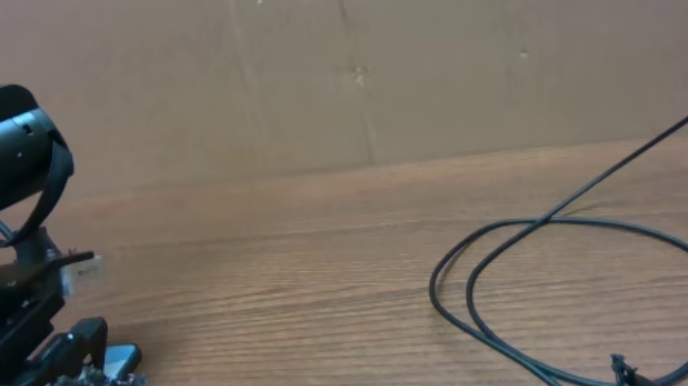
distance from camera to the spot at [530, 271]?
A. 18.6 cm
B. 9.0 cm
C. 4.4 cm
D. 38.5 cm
D.
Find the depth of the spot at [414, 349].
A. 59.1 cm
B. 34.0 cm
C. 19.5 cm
B.
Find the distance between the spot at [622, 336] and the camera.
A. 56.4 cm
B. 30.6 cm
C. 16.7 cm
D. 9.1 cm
B.
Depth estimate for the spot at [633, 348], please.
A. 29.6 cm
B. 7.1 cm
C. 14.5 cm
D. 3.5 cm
A.
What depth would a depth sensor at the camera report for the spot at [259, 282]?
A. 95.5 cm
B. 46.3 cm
B.
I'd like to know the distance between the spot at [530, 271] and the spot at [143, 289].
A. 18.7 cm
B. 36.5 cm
B.
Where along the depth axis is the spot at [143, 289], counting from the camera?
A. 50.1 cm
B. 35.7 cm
A.
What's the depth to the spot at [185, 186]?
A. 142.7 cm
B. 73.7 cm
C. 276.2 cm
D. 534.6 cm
B.
